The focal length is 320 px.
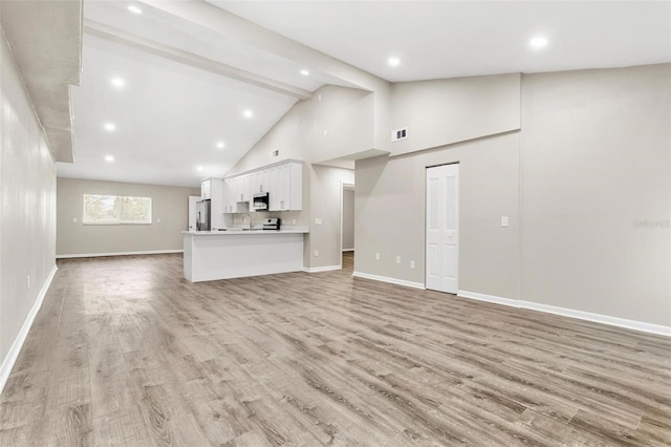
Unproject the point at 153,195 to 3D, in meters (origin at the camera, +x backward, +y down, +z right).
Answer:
(-11.23, -0.96, -6.31)

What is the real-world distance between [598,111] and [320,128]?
4591 mm

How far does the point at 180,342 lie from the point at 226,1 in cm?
356

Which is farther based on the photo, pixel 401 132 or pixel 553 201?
pixel 401 132

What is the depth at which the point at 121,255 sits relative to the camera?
1041cm

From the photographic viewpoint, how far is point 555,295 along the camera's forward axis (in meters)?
3.88

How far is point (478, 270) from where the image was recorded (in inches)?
180

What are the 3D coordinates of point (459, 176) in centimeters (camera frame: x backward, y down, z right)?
(-482, -69, 185)

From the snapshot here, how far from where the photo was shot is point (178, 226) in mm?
11672

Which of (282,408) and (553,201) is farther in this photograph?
(553,201)

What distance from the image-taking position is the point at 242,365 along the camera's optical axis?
7.95 feet

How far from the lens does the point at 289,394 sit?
79.7 inches

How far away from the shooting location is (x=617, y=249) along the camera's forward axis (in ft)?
11.4

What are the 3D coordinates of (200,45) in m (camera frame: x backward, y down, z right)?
(-5.07, -2.79, -2.11)

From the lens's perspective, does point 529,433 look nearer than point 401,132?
Yes

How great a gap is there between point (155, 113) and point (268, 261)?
405 cm

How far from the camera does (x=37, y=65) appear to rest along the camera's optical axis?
239 cm

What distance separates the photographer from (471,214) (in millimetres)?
4664

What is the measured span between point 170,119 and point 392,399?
751 cm

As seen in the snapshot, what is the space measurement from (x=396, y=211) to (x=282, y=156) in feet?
11.7

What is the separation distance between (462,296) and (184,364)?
377 cm

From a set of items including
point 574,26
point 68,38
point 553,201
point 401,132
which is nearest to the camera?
point 68,38

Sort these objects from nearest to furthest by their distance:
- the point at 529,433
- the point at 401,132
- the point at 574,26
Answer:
the point at 529,433, the point at 574,26, the point at 401,132
